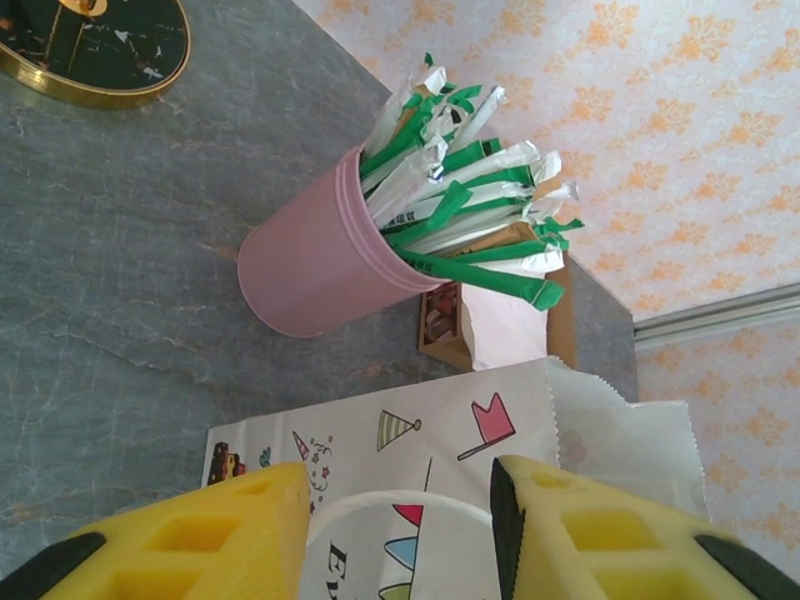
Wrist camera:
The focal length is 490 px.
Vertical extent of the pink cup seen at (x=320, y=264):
15.0 centimeters
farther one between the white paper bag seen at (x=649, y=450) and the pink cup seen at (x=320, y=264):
the pink cup
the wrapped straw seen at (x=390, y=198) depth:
26.6 centimeters
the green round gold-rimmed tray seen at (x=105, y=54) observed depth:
34.4 centimeters
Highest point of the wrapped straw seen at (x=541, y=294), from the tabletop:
24.1 centimeters
